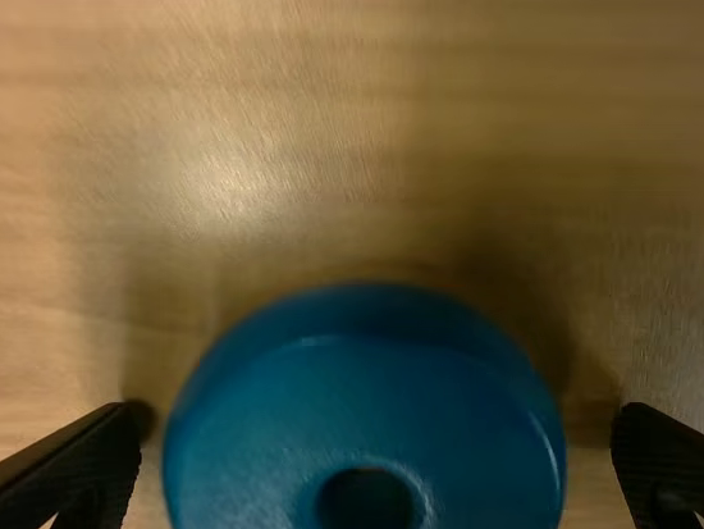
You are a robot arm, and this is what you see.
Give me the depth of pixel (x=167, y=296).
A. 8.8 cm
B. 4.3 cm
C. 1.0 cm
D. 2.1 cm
A.
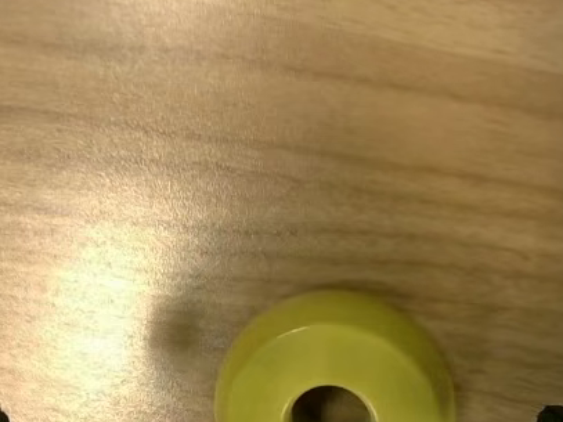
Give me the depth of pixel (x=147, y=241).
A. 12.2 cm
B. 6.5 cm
A.
